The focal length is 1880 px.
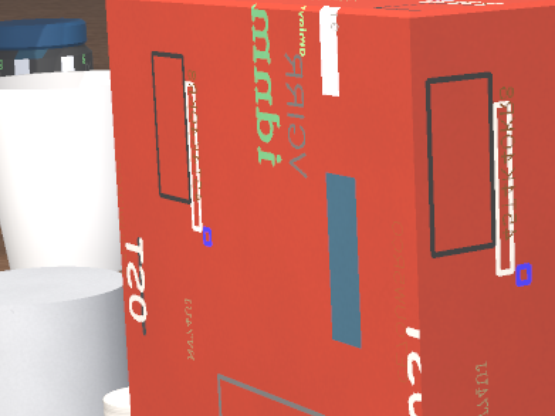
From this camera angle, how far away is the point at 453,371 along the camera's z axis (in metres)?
0.272

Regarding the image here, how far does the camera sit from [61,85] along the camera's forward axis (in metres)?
0.936

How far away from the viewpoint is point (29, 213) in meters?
0.876

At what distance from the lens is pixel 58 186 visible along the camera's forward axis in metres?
0.869

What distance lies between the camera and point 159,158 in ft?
1.081

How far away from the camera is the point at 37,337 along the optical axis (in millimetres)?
495

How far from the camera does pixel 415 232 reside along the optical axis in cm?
26.5

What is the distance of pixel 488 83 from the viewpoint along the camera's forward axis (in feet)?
0.881

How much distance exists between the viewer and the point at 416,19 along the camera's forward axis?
0.855 feet
